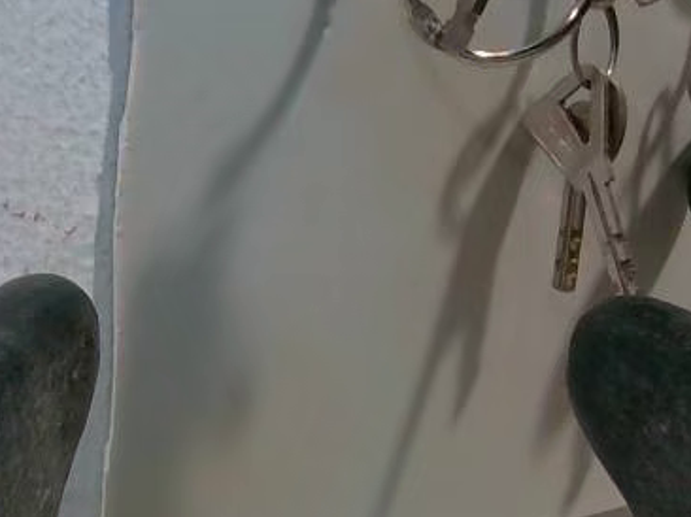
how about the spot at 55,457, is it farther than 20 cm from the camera No.
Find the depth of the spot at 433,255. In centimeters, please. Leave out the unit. 19.8
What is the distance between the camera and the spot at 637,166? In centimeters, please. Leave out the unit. 22.4
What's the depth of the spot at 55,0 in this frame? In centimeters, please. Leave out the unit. 13.7
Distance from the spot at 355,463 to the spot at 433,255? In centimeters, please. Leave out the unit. 6.0
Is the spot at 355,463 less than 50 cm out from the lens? Yes.
